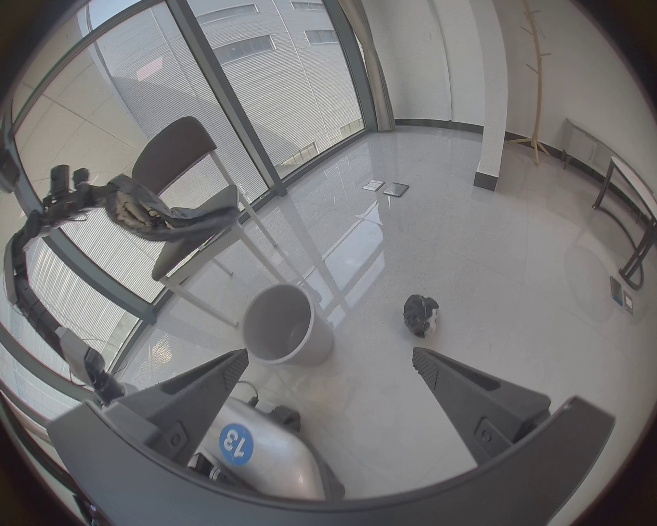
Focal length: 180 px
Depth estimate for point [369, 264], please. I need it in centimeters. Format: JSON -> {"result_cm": 74.0}
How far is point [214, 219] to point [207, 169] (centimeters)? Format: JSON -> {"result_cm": 99.1}
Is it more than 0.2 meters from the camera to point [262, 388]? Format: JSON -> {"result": true}
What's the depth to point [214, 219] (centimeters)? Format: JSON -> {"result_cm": 45.9}
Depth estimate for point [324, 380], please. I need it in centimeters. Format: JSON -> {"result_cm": 51.6}
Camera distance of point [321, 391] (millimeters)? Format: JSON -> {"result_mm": 496}
